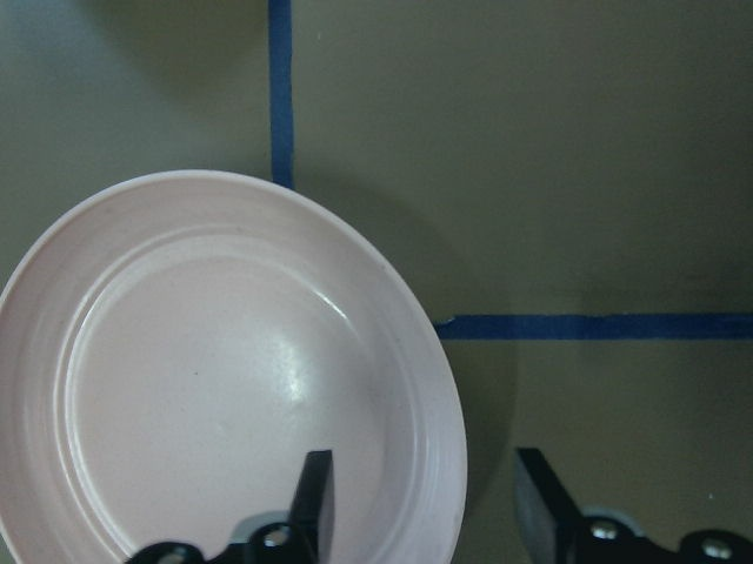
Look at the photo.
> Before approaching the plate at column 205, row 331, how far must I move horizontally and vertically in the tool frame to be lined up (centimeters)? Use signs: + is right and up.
-8.9, 2.8
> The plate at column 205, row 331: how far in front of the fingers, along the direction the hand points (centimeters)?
8.1
